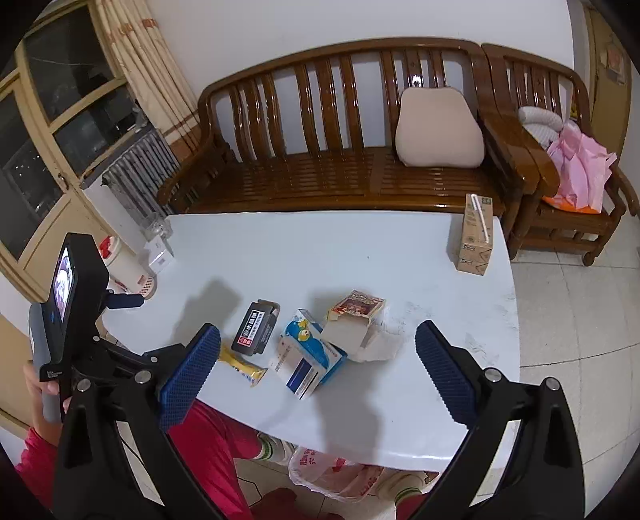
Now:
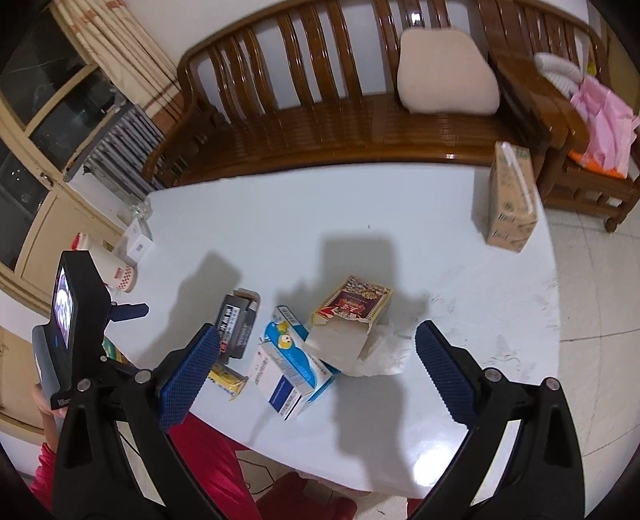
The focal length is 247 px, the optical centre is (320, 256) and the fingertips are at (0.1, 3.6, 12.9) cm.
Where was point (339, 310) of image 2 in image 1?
[348, 309]
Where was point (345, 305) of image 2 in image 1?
[352, 307]
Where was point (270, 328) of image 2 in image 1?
[291, 326]
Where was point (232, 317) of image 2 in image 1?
[257, 319]
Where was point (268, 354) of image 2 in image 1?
[290, 343]
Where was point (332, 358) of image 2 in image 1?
[341, 344]
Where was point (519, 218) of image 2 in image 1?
[478, 247]
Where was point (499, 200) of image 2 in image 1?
[464, 235]
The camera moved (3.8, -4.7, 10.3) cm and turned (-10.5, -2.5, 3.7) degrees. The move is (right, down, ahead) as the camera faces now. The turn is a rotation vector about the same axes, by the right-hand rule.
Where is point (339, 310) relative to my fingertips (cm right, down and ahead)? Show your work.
Same point in image 1: (348, 309)
Lens distortion: small
Without the rotation = (348, 309) rotated by (10.5, 2.5, -3.7) degrees = (360, 261)
Shift in y = 261 - 310 = -49 px
Pixels from centre = 261 - 256 = 5 px
Depth = (focal length · move down - pixels from centre · move ahead) / shift = (247 · (-4.7) - 5 · 10.3) / (-49) = (-1160.9 - 51.5) / (-49) = -1212.4 / (-49) = 24.7 cm
Right of the camera = (x - centre x) · depth / focal length = (339 - 320) · 24.7 / 247 = 1.9 cm
Down from the camera = (y - centre y) · depth / focal length = (310 - 256) · 24.7 / 247 = 5.4 cm
Offset = (right, down, depth) - fingertips = (1.9, 5.4, 24.7) - (0.1, 3.6, 12.9) = (1.8, 1.8, 11.8) cm
Would closing now pinch that exact spot? no
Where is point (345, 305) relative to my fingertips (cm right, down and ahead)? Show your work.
Same point in image 1: (352, 307)
Lens distortion: small
Without the rotation = (352, 307) rotated by (10.5, 2.5, -3.7) degrees = (364, 259)
Shift in y = 259 - 305 = -46 px
Pixels from centre = 259 - 256 = 3 px
Depth = (focal length · move down - pixels from centre · move ahead) / shift = (247 · (-4.7) - 3 · 10.3) / (-46) = (-1160.9 - 30.9) / (-46) = -1191.8 / (-46) = 25.9 cm
Right of the camera = (x - centre x) · depth / focal length = (345 - 320) · 25.9 / 247 = 2.6 cm
Down from the camera = (y - centre y) · depth / focal length = (305 - 256) · 25.9 / 247 = 5.1 cm
Offset = (right, down, depth) - fingertips = (2.6, 5.1, 25.9) - (0.1, 3.6, 12.9) = (2.5, 1.5, 13.0) cm
Would closing now pinch that exact spot? no
